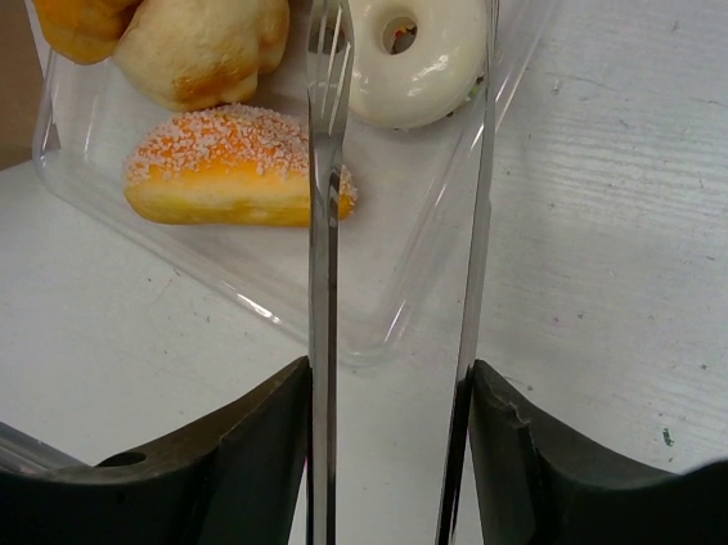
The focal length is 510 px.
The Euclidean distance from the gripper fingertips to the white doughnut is 0.115 m.
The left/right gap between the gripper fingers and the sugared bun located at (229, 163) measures 0.067 m to the left.
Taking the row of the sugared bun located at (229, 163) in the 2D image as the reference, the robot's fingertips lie below it.
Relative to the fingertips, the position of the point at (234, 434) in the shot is lower.
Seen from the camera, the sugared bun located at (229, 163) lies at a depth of 0.200 m.
